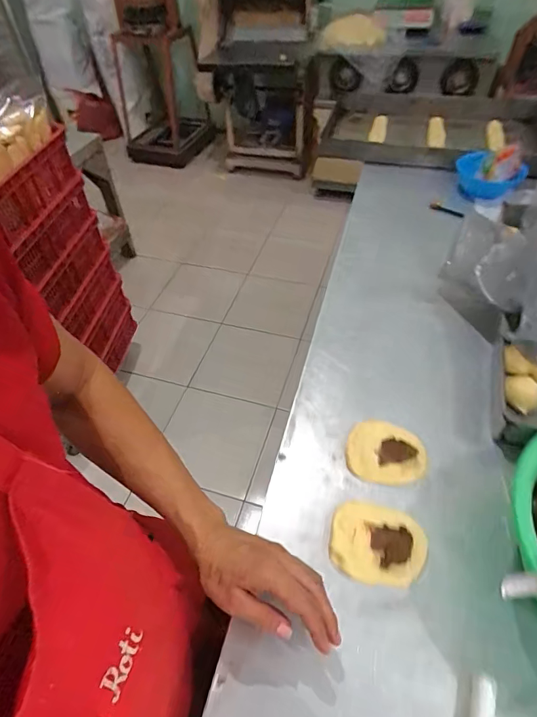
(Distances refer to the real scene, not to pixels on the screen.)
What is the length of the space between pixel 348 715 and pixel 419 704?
7.3cm

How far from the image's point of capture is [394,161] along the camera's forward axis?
3.909 ft

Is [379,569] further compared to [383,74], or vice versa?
[383,74]

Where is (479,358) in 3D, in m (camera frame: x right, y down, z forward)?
(0.360, 0.000, 0.707)

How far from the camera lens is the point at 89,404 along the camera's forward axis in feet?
1.415

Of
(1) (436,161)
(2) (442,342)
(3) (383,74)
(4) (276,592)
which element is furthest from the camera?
(3) (383,74)

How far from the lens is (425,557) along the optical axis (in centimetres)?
52.4

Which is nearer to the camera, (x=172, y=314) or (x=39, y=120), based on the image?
(x=39, y=120)

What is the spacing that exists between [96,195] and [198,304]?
0.836 metres

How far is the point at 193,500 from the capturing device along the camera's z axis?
1.504 ft

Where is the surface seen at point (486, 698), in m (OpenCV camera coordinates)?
(0.219, 0.342, 0.425)

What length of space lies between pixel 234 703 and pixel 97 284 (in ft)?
4.624

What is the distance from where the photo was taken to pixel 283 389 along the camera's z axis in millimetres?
1856

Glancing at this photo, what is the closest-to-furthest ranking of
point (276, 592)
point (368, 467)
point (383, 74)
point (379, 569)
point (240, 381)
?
point (276, 592), point (379, 569), point (368, 467), point (240, 381), point (383, 74)

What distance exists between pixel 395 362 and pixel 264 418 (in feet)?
3.332

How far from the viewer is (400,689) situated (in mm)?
440

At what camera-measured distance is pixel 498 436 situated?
0.617 metres

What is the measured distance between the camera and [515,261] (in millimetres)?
731

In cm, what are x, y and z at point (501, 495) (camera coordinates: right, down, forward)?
(31.1, 18.2, 55.7)

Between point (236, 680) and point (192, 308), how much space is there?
187.6cm

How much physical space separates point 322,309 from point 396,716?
648mm

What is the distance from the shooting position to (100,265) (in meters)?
1.509

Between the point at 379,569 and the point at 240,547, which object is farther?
the point at 379,569
